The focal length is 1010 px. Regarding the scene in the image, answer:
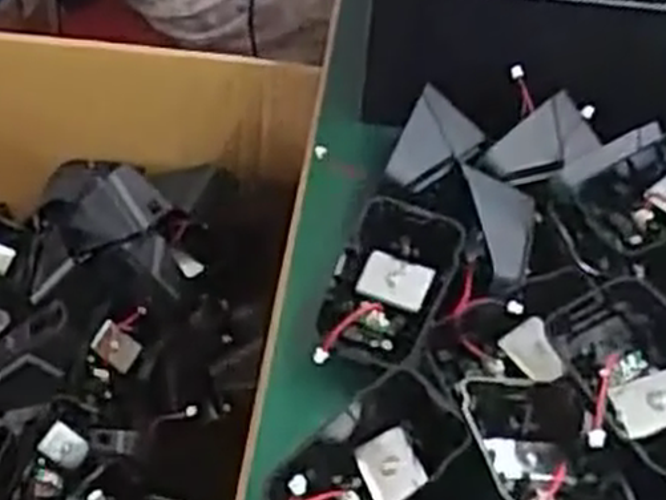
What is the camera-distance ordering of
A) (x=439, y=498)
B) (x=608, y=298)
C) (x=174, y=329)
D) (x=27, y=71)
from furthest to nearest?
(x=27, y=71) → (x=174, y=329) → (x=608, y=298) → (x=439, y=498)

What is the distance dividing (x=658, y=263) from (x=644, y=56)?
0.11 m

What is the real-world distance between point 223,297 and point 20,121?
0.20 meters

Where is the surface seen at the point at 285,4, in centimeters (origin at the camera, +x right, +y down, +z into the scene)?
(-4.4, -22.5, 91.5)

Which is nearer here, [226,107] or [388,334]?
[388,334]

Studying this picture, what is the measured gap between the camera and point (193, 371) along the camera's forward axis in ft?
2.03

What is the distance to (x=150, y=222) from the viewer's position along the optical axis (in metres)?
0.63

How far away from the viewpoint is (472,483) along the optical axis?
0.33 metres

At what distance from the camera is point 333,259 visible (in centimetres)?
41.9

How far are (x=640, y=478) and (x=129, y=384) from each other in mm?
354

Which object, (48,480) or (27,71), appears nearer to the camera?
(48,480)

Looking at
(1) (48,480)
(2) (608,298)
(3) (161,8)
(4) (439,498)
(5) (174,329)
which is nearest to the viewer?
(4) (439,498)

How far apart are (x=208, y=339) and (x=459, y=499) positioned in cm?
34.4

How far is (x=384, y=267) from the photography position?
423mm

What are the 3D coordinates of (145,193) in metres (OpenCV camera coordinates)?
(-0.121, -0.037, 0.644)

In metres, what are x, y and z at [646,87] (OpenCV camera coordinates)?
(0.144, -0.075, 0.472)

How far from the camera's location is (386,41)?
1.577 feet

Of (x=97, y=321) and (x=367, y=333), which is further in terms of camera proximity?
(x=97, y=321)

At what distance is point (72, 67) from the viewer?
0.69m

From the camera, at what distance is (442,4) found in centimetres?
46.3

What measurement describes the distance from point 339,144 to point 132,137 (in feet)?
0.88

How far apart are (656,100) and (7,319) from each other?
0.41 metres

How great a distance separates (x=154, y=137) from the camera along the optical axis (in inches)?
28.83
